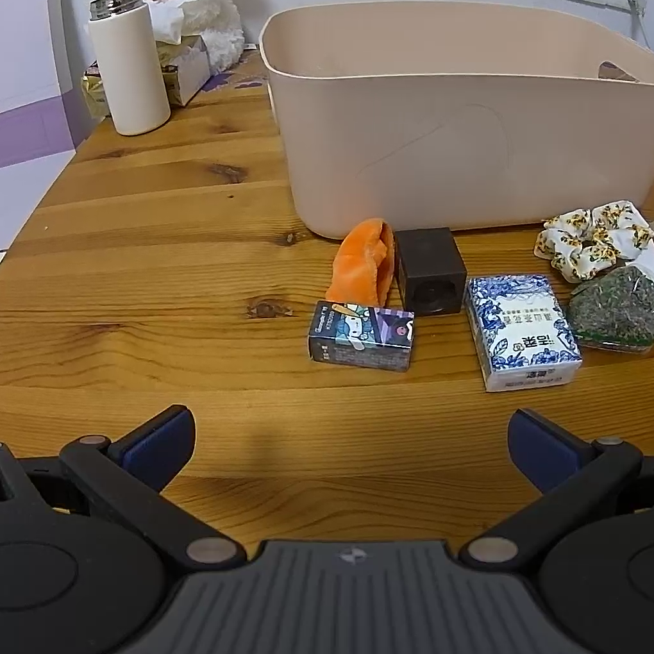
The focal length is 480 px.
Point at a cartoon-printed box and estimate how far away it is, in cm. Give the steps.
Location: (347, 333)
Edges: (310, 329), (411, 342)
Size in the image = √((411 - 310)² + (342 - 329)²) = 102 px
Physical size ≈ 4.8 cm
Distance from the camera = focal length · physical size / size in the image = 480 · 4.8 / 102 = 22.6 cm
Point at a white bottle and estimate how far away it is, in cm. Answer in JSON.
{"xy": [119, 17], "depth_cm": 35.2}
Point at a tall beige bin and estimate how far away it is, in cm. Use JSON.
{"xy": [415, 113], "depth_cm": 22.9}
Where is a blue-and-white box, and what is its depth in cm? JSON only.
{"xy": [525, 342], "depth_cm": 21.8}
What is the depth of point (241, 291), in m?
0.28
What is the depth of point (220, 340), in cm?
25.4
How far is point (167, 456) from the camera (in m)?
0.11
